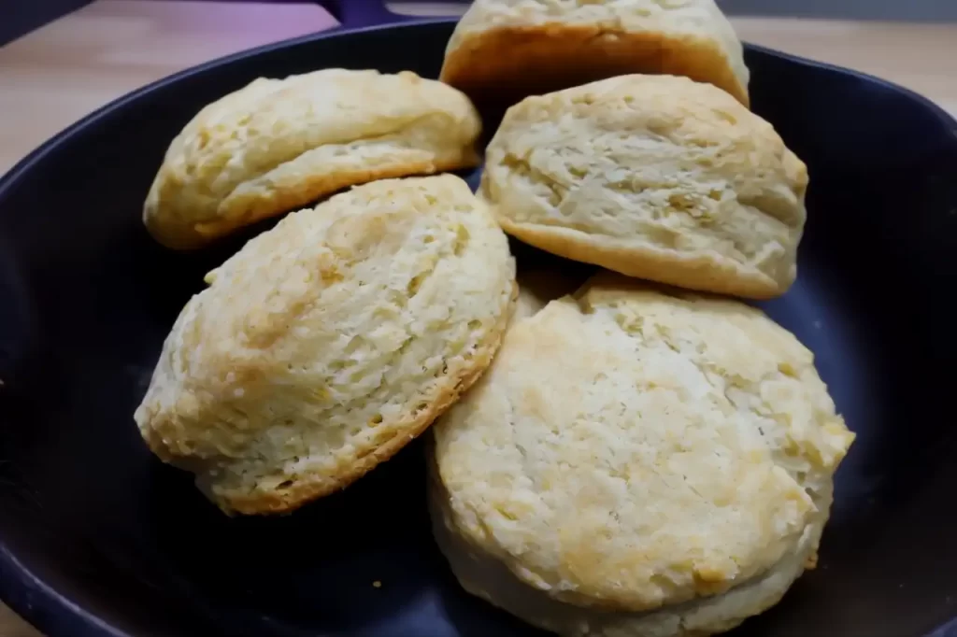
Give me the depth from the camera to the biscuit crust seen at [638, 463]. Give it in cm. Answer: 19.3 centimeters
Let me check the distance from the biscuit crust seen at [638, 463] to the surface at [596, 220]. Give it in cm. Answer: 4.6 centimeters
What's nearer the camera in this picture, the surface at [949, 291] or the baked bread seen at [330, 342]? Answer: the baked bread seen at [330, 342]
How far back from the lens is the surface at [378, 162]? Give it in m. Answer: 0.219 meters
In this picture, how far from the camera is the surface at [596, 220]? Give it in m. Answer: 0.210 meters
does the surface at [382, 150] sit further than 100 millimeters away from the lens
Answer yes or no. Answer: yes
